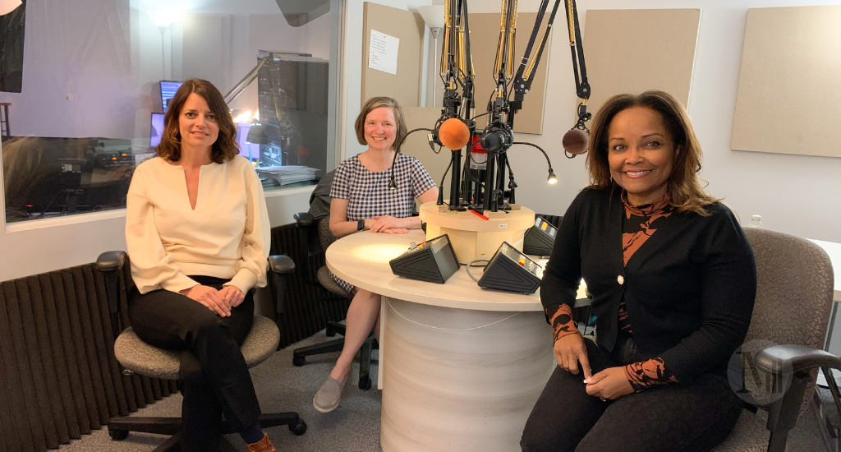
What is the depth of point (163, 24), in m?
2.578
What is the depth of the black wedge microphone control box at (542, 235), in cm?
215.4
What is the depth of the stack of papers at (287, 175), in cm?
329.7
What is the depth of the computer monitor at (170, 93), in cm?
257.2
